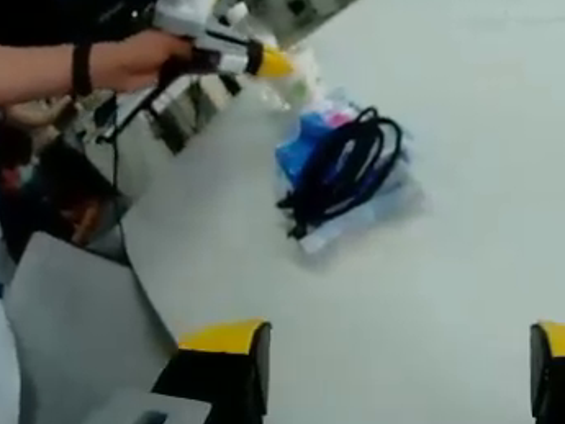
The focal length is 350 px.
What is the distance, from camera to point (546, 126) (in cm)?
21.9

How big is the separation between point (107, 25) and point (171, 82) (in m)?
4.778

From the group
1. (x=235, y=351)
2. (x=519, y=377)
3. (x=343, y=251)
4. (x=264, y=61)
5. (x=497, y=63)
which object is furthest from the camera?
(x=264, y=61)

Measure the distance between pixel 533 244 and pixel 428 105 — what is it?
0.679ft

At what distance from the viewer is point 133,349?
372 mm

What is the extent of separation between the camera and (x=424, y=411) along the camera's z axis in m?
0.159

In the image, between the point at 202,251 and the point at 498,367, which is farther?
the point at 202,251

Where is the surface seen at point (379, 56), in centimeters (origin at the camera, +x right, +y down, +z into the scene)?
(14.1, -23.9, 47.9)

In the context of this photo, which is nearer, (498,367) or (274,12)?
(498,367)

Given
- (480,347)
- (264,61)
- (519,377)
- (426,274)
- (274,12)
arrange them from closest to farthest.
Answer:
(519,377)
(480,347)
(426,274)
(264,61)
(274,12)

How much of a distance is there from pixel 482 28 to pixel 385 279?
394 mm

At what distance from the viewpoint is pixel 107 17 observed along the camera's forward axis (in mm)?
3805

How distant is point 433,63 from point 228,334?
0.412m

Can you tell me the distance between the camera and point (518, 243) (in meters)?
0.184

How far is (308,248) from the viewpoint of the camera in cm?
26.5

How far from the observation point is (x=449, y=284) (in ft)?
0.656

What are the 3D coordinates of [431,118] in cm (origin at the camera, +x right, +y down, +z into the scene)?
(14.7, -9.3, 31.3)

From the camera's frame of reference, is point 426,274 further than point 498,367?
Yes

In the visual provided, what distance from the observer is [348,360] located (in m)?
0.210

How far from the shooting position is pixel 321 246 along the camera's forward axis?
0.950 feet

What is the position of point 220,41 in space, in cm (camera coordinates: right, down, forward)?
(-8.2, -18.9, 36.3)

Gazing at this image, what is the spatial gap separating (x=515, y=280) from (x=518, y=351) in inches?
1.83

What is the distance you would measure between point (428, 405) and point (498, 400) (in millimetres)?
39
